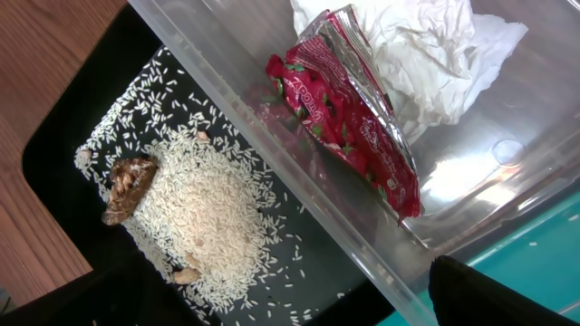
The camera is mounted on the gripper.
Tell which is farther away: the surface at column 25, row 103 or the surface at column 448, row 23.
The surface at column 25, row 103.
Depth reading at the surface at column 292, row 19? A rough figure will do.
0.21m.
How far is the surface at column 494, row 229 from the surface at column 448, row 23? A rough figure will do.
0.13m.
Note to self: check how much farther the surface at column 267, row 82 is from the camera than the surface at column 287, row 184. A rough figure will do.
0.08m.
Estimate the camera's range to the surface at column 318, row 87. A rough figure will do.
0.18m.
If you measured straight from the surface at column 25, row 103 to the surface at column 267, row 82 with a ruler, what would you get? A rough figure will do.
0.26m.
